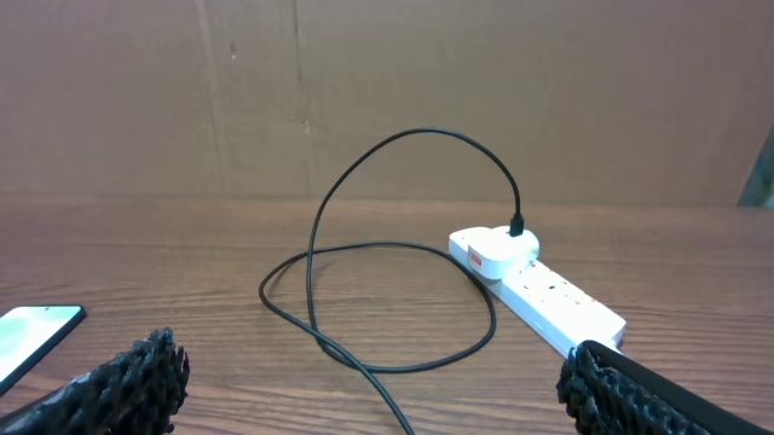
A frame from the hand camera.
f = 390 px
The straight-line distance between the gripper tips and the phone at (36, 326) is 432 millimeters.
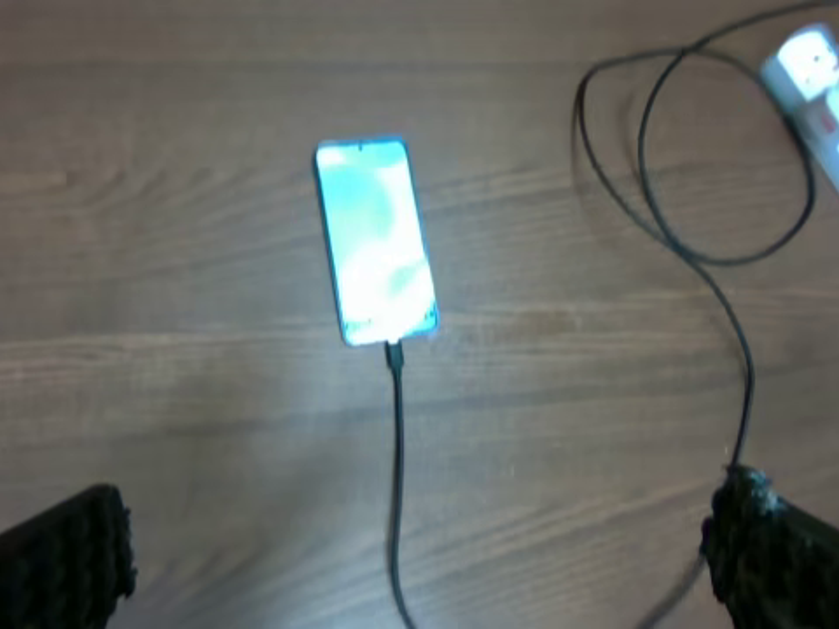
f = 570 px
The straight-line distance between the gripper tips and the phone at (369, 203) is 374 millimeters.
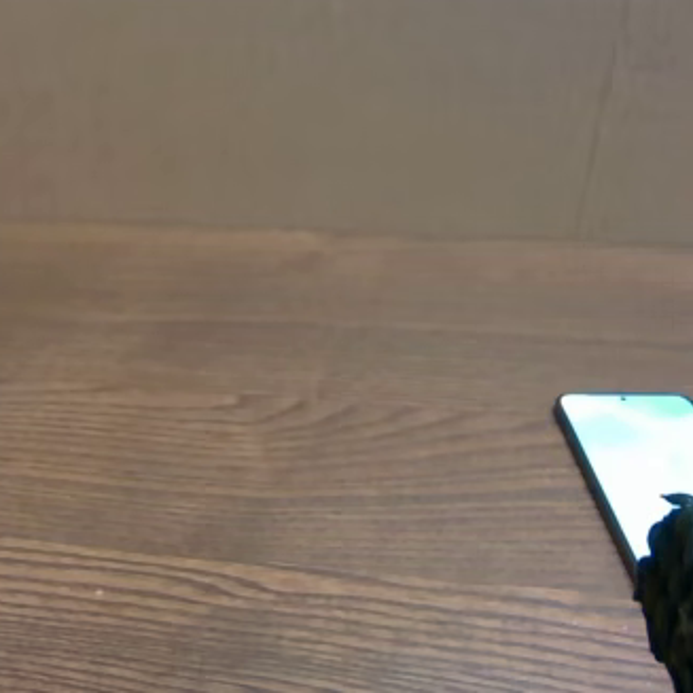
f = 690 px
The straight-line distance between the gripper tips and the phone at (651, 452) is 321 millimeters.
